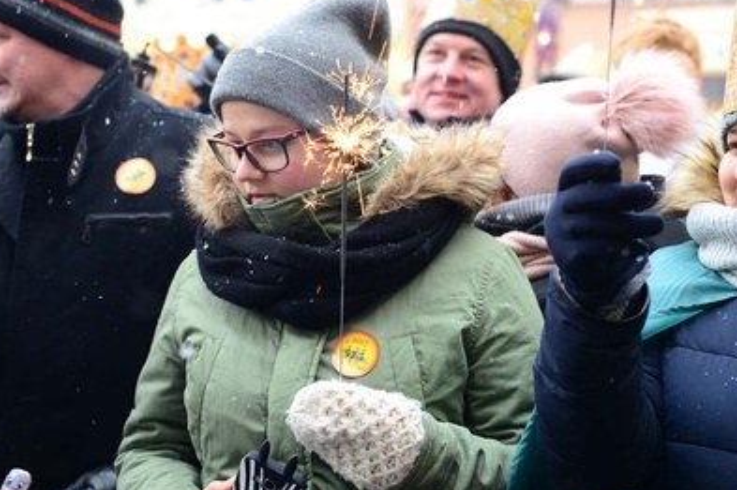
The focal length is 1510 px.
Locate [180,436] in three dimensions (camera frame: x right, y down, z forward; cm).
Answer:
(-42, 43, 341)

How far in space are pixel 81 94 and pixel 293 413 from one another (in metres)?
1.71

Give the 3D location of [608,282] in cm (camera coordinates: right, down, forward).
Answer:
(41, 6, 256)

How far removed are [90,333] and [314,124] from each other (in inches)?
40.6

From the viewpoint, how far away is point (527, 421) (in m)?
3.06

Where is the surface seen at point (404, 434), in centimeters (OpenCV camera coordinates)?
(7, 36, 287)

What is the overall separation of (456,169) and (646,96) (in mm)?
879

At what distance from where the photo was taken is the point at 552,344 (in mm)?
2697

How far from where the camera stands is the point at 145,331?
4008 millimetres

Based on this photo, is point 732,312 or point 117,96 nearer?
point 732,312

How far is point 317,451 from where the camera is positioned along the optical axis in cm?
287

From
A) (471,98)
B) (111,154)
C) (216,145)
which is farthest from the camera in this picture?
(471,98)

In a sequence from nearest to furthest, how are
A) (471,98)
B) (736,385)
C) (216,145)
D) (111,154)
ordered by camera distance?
(736,385) < (216,145) < (111,154) < (471,98)

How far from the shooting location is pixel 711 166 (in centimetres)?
321

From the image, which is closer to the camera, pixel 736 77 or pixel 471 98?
pixel 736 77

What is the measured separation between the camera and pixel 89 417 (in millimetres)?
3974

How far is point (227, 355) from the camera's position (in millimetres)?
3230

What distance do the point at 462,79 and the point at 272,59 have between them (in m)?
1.78

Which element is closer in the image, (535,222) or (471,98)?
(535,222)

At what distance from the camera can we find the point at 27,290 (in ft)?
13.1

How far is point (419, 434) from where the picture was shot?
289cm

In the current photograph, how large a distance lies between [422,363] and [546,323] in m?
0.47

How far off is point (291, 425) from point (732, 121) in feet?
3.62
